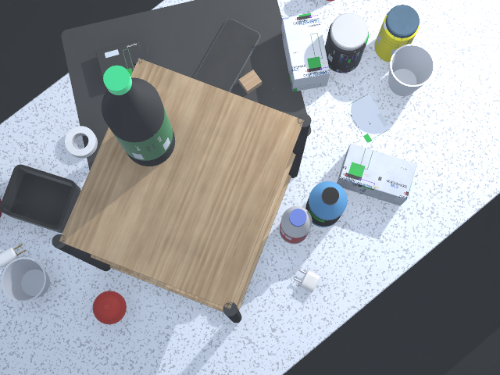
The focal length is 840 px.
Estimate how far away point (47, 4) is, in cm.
264.5
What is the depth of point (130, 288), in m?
1.590
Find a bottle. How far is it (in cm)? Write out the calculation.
Pixel: (326, 203)
Edge pixels: (310, 194), (341, 213)
Size in pixels = √((341 - 310)² + (213 - 194)²) = 36 px
Real size ≈ 6.5 cm
Depth = focal length × real size / size in pixels = 840 × 6.5 / 36 = 151.7 cm
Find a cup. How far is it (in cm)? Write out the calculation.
Pixel: (410, 69)
Edge pixels: (390, 87), (427, 50)
Size in pixels = √((427 - 390)² + (87 - 50)²) = 52 px
Real size ≈ 10.0 cm
Depth = focal length × real size / size in pixels = 840 × 10.0 / 52 = 161.5 cm
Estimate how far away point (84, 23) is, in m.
2.633
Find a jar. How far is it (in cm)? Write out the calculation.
Pixel: (346, 42)
Edge pixels: (327, 38), (364, 47)
Size in pixels = √((364 - 327)² + (47 - 38)²) = 38 px
Real size ≈ 7.1 cm
Depth = focal length × real size / size in pixels = 840 × 7.1 / 38 = 156.9 cm
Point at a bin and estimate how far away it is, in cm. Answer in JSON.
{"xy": [40, 198], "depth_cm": 162.0}
